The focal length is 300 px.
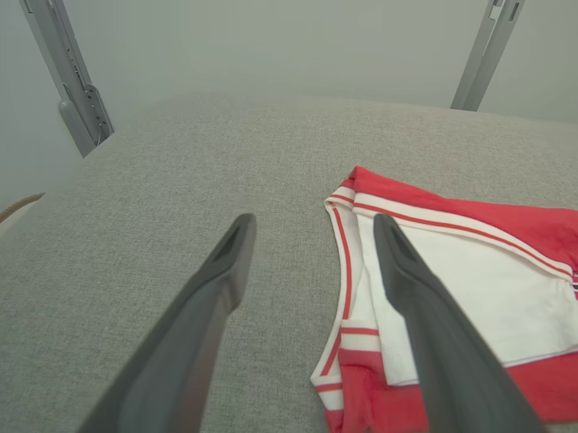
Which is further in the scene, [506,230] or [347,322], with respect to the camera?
[506,230]

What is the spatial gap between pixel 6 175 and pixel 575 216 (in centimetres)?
83.8

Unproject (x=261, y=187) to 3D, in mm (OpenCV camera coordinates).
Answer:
(-25, -27, 277)

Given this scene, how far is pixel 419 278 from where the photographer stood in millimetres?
74

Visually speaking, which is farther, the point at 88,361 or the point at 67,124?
the point at 67,124

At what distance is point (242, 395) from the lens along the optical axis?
0.169 metres

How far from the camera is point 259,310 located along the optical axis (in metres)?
0.197

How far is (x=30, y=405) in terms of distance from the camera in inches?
6.55

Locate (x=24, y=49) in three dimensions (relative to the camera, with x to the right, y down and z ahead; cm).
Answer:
(-52.5, -33.1, 56.6)

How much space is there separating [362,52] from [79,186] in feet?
2.092

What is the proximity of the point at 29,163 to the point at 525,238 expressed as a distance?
0.820 metres

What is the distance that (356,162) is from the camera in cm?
30.5

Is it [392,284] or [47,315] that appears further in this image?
[47,315]

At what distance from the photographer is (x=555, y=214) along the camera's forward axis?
0.225 m

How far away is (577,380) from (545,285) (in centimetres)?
5.8

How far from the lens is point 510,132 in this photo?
37.8 centimetres

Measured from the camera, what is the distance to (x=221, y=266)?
8.2cm

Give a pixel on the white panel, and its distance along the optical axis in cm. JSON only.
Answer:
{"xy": [492, 294], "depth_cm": 18.7}
